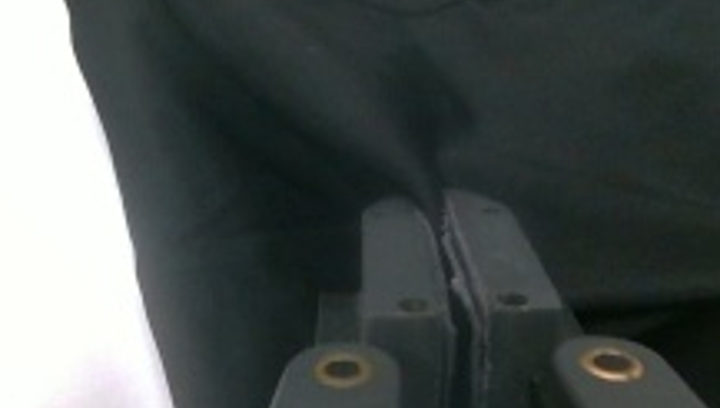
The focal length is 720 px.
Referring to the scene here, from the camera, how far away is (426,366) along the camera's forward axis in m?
0.084

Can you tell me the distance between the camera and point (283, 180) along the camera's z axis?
0.584ft

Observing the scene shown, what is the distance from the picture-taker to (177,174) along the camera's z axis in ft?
0.583

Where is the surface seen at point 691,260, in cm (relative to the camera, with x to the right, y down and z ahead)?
(7.7, 1.3, 16.6)

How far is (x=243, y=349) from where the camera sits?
150 mm

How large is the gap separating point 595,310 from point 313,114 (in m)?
0.080

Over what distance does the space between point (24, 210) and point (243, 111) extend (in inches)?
2.46

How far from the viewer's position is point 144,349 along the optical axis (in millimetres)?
162

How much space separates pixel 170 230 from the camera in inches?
6.79

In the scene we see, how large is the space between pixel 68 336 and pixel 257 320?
0.046 metres

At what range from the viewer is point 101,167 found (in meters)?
0.193

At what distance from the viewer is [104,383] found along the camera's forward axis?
0.520 feet

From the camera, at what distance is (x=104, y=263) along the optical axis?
176 mm

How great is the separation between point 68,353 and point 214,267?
38 mm

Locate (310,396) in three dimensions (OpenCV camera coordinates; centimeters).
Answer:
(-0.5, 1.8, 6.9)

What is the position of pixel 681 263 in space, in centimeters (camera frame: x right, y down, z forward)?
(7.4, 1.4, 16.5)
